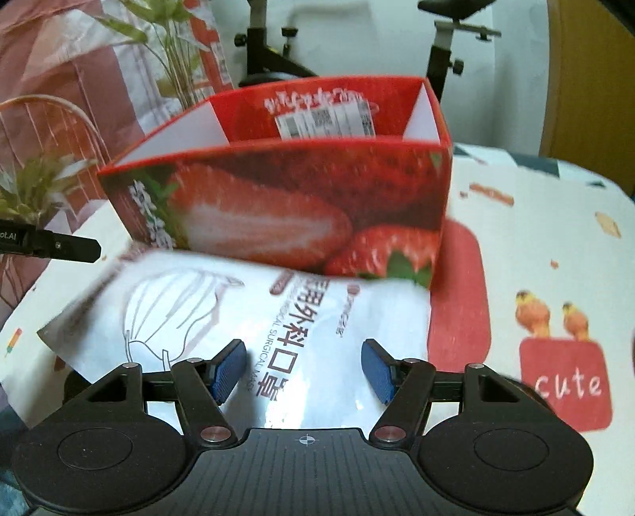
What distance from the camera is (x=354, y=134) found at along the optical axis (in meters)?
0.347

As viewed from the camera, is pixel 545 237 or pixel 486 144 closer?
pixel 545 237

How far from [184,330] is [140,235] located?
0.167 meters

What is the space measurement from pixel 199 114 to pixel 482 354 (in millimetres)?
427

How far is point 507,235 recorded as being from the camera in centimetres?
25.0

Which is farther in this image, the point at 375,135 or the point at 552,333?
the point at 375,135

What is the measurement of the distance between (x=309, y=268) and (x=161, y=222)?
0.471ft

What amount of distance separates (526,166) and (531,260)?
234 mm

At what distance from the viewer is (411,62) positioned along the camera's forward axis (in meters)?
0.849

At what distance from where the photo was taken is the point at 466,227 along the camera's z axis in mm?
268

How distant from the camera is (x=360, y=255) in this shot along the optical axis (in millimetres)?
207

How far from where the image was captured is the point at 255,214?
8.20 inches

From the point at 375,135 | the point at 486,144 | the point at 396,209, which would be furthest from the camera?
the point at 486,144

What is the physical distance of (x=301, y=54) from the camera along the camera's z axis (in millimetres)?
957

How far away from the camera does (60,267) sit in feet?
1.203

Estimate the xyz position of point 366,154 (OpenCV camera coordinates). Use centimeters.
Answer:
(3.4, -6.7, 14.8)

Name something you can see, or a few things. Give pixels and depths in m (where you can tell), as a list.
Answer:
- red strawberry box (302, 199): 0.185 m
- white surgical-mask pack (278, 318)
- plant (175, 52): 0.534 m

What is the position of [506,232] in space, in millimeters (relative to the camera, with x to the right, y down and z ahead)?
(210, -46, 252)
